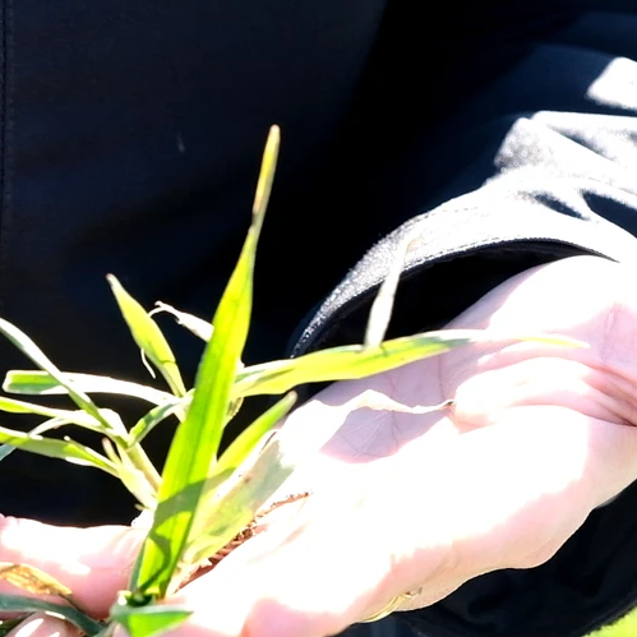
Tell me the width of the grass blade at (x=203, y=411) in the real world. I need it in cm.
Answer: About 0.9 centimeters.
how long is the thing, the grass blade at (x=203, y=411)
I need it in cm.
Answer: About 12.0 centimeters.
